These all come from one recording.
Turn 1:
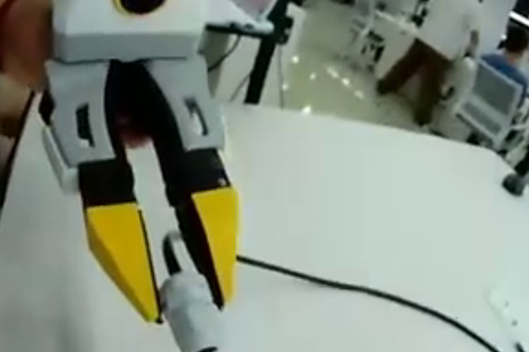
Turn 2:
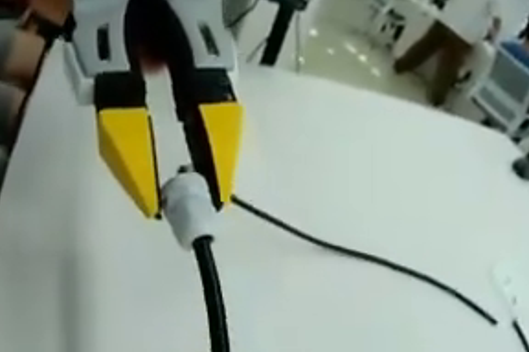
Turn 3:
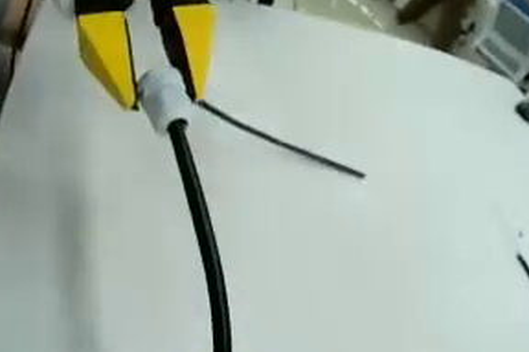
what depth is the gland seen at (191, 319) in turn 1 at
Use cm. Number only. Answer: 13.9
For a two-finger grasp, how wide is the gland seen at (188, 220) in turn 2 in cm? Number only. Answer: 2.0
